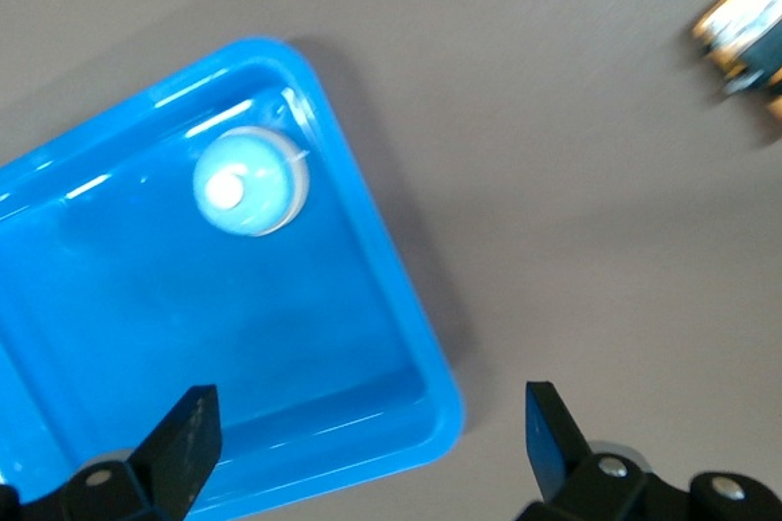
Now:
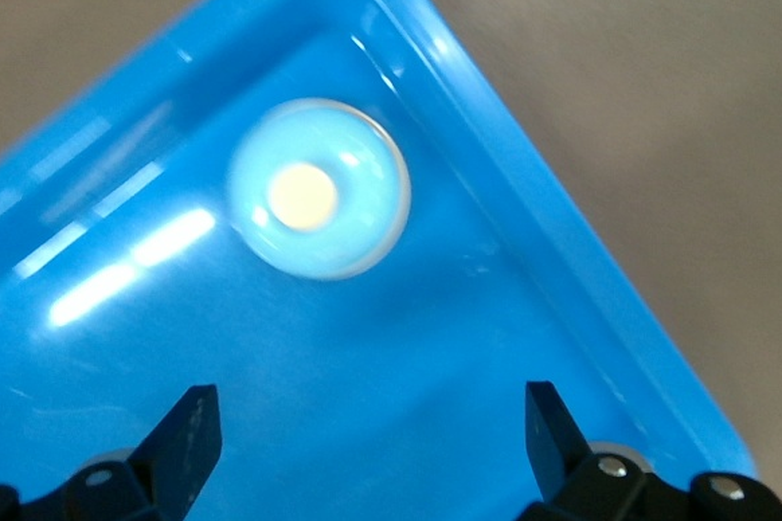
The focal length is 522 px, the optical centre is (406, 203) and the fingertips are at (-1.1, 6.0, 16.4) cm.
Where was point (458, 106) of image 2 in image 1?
[328, 151]
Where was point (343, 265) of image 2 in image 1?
[251, 228]
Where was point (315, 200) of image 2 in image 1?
[230, 194]
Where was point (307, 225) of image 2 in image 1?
[226, 207]
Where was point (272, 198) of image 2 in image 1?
[208, 189]
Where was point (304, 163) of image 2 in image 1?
[229, 171]
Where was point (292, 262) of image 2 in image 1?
[221, 223]
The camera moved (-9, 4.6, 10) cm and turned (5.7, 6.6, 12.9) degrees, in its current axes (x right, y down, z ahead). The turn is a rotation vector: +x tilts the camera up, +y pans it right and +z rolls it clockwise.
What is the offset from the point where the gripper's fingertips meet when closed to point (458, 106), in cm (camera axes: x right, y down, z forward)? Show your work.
In image 1: (328, 151)
Lens distortion: small
With the camera's turn undone = (328, 151) rotated by (-5.7, -6.6, -12.9) degrees = (262, 228)
Parallax in x = 262 - 458 = -196 px
Pixels from centre = 262 - 406 = -144 px
Depth = (focal length × move right - pixels from centre × move ahead) / parallax = (522 × (-9) - (-144) × 10) / (-196) = (-4698 - (-1440)) / (-196) = -3258 / (-196) = 16.6 cm
Right of the camera = (x - centre x) × depth / focal length = (458 - 406) × 16.6 / 522 = 1.7 cm
Down from the camera = (y - centre y) × depth / focal length = (106 - 203) × 16.6 / 522 = -3.1 cm
Offset = (right, down, depth) - fingertips = (1.7, -3.1, 16.6) - (-1.1, 6.0, 16.4) = (2.8, -9.1, 0.2) cm
Is that point where the fingertips would close? no
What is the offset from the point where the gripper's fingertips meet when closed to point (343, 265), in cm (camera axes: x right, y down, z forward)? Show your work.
In image 1: (251, 228)
Lens distortion: small
With the camera's turn undone = (251, 228) rotated by (-5.7, -6.6, -12.9) degrees = (197, 325)
Parallax in x = 197 - 343 = -146 px
Pixels from centre = 197 - 406 = -209 px
Depth = (focal length × move right - pixels from centre × move ahead) / parallax = (522 × (-9) - (-209) × 10) / (-146) = (-4698 - (-2090)) / (-146) = -2608 / (-146) = 17.9 cm
Right of the camera = (x - centre x) × depth / focal length = (343 - 406) × 17.9 / 522 = -2.2 cm
Down from the camera = (y - centre y) × depth / focal length = (265 - 203) × 17.9 / 522 = 2.1 cm
Offset = (right, down, depth) - fingertips = (-2.2, 2.1, 17.9) - (-1.1, 6.0, 16.4) = (-1.1, -3.9, 1.5) cm
Is that point where the fingertips would close? no
